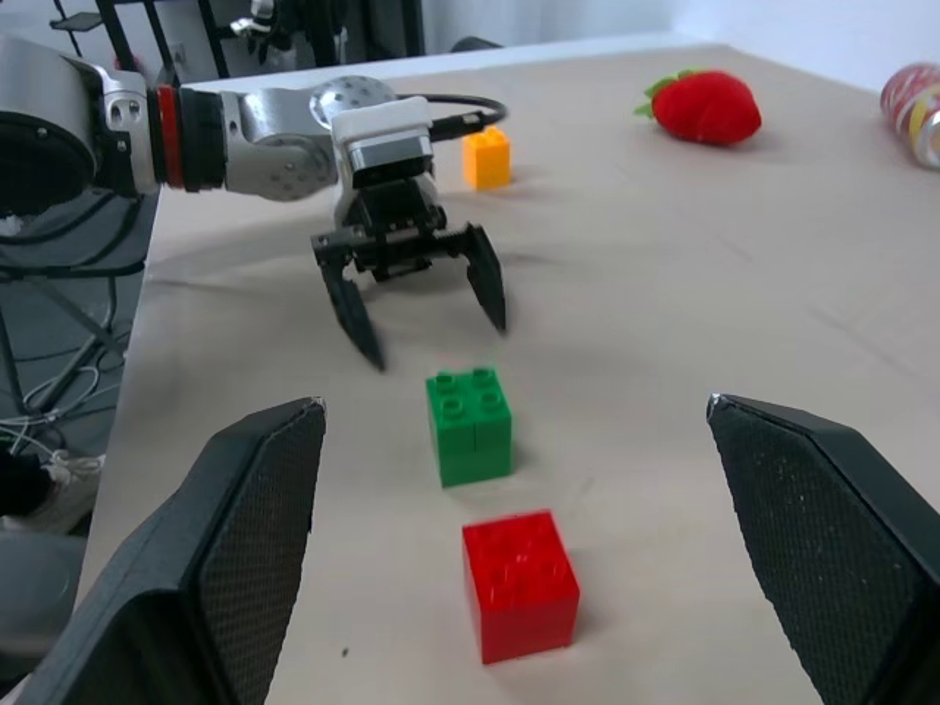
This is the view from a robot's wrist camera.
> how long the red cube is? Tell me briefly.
About 1.7 inches.
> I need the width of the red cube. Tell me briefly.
Maybe 1.1 inches.
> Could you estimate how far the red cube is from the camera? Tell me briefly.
It's roughly 6.4 inches from the lens.
